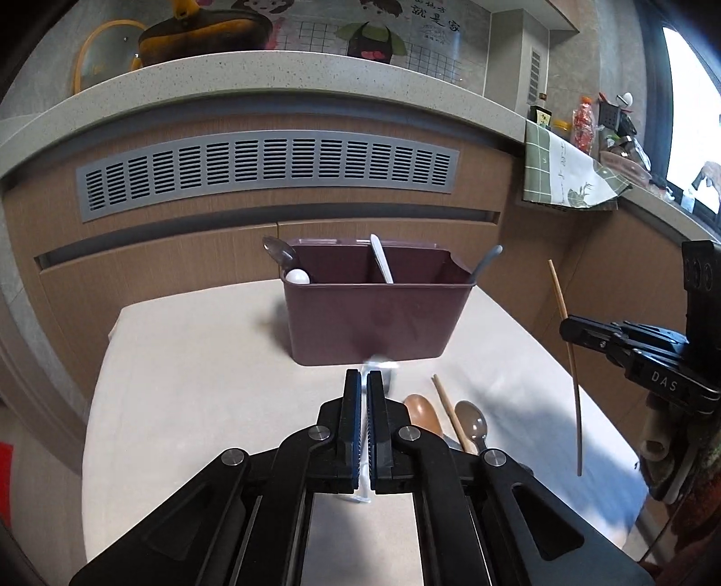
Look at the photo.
Question: Estimate the true distance between the white spoon located at x=299, y=276 and the wooden spoon located at x=421, y=413.
Answer: 0.164 m

Question: What's the range from the camera to the grey handle located at x=486, y=261?
Answer: 0.248 m

Question: Given the grey vent grille located at x=269, y=172 and the wooden spoon located at x=421, y=413, return the one closer to the camera.
Answer: The wooden spoon

Question: In terms of distance to the camera, which is greater: point x=270, y=153 or the metal spoon located at x=471, y=423?
Answer: Point x=270, y=153

Question: Camera-to-white spoon located at x=299, y=276 range?
Answer: 0.231 m

